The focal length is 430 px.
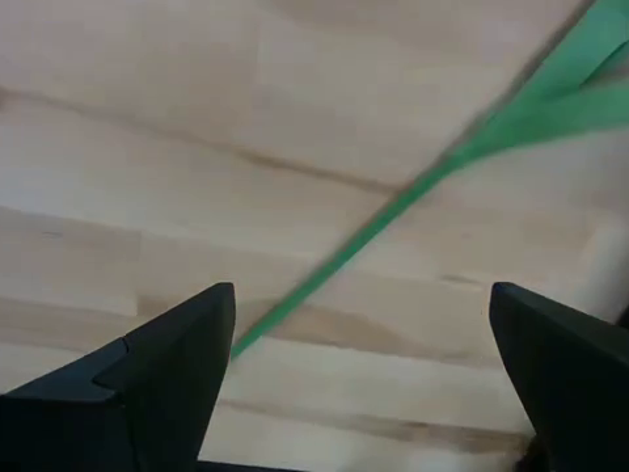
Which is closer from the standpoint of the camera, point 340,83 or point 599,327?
point 599,327

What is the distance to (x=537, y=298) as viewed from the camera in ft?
0.30

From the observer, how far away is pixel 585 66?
0.14 m

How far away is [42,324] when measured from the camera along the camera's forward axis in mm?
197

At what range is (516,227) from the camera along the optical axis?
0.573 ft

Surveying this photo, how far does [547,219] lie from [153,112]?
0.16m

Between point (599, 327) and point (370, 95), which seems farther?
point (370, 95)

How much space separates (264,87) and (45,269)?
121 millimetres

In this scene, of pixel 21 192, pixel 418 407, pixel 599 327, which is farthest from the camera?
pixel 418 407

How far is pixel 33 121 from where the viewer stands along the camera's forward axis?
0.15m

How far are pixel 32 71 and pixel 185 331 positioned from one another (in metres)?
0.12

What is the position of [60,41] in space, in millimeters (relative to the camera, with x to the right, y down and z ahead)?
(-82, -63, 139)

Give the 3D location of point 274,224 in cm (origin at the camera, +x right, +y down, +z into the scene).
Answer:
(-1.6, -0.5, 17.3)

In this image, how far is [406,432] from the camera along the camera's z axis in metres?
0.24

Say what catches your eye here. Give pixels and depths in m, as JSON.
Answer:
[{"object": "green stem", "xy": [395, 210], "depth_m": 0.170}]

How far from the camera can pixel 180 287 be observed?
188 millimetres

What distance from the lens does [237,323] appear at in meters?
0.20

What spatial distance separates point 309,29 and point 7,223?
13.9 cm
